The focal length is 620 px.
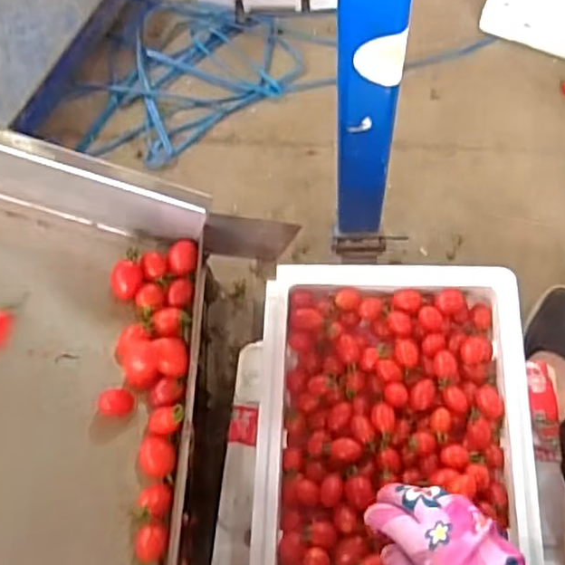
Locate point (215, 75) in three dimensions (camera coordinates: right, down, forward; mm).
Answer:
(-109, -356, 1069)

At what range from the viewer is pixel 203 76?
1067 mm

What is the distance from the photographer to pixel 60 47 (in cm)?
100.5

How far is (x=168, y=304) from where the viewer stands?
0.547 m

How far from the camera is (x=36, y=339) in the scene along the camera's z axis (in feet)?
1.726

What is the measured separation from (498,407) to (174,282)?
332mm

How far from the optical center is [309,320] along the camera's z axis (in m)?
0.648

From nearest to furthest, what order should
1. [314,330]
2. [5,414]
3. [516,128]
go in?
[5,414], [314,330], [516,128]

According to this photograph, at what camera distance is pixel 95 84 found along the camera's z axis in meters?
1.066

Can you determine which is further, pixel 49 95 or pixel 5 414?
pixel 49 95

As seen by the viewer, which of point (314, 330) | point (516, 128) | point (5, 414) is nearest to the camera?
point (5, 414)

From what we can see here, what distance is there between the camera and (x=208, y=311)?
3.028 feet

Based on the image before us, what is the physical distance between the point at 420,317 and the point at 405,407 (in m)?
0.094

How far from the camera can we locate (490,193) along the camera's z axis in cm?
95.1

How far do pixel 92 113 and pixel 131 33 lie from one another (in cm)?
16.2

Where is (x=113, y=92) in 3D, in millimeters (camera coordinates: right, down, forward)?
(-272, -317, 1064)

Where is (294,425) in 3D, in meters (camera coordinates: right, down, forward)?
(0.016, 0.139, 0.629)

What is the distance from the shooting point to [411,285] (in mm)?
650

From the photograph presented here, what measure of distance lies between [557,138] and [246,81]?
0.536m

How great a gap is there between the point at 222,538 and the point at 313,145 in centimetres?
61.5

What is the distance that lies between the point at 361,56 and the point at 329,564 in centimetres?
44.7

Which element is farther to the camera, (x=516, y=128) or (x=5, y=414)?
(x=516, y=128)
